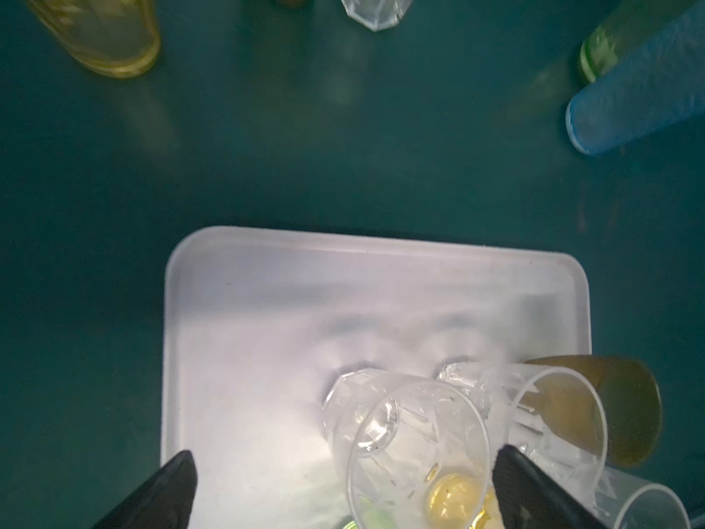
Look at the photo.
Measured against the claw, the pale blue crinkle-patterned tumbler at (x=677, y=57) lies right.
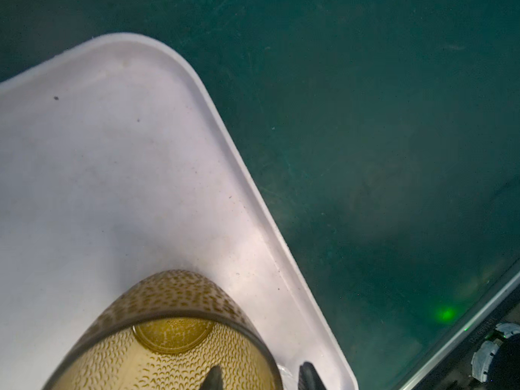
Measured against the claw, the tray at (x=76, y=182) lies left.
